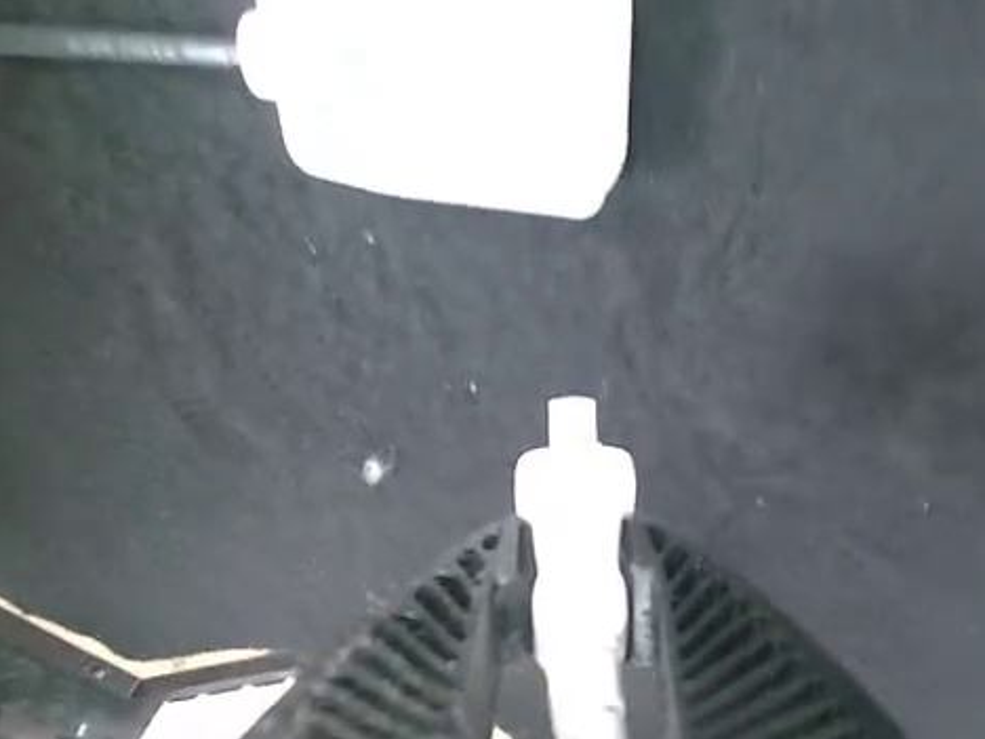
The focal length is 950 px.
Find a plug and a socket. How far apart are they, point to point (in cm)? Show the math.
Plug: at (575, 487), depth: about 13.1 cm
Socket: at (443, 78), depth: about 13.3 cm
Difference across the image: about 5.9 cm
Depth difference = 13.3 - 13.1 = 0.2 cm
Straight-line distance = sqrt(difference across the image^2 + depth difference^2) = sqrt(5.9^2 + 0.2^2) = 5.9 cm
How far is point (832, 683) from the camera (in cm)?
9.7
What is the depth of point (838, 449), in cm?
18.0
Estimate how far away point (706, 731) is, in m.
0.092
